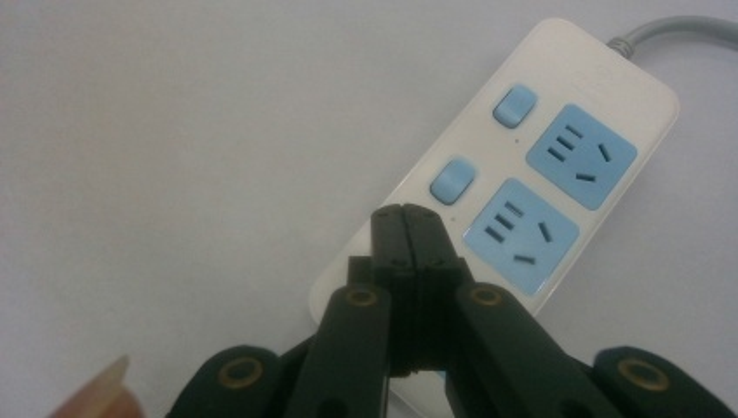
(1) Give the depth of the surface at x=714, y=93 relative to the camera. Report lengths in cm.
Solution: Approximately 18.9 centimetres.
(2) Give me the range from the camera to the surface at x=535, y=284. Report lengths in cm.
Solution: Approximately 14.0 centimetres.
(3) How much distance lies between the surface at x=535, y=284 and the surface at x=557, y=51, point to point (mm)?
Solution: Approximately 100 millimetres.
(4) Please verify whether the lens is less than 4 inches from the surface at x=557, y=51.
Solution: No.
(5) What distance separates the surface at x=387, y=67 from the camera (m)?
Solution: Approximately 0.191 metres.
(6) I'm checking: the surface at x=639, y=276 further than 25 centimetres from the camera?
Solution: No.
